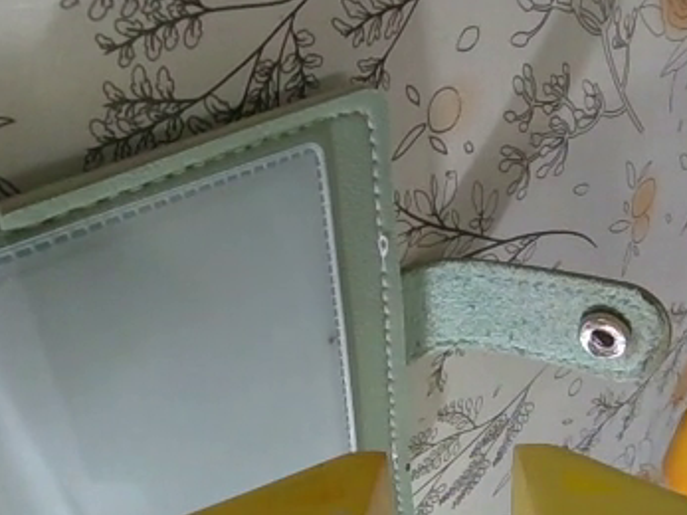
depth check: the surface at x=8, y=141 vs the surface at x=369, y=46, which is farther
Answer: The surface at x=369, y=46.
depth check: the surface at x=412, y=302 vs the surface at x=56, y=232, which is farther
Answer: The surface at x=412, y=302.
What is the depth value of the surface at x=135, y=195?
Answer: About 9.9 cm.
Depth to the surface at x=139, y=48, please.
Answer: About 10.0 cm.
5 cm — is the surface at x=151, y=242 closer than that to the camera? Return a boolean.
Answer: False
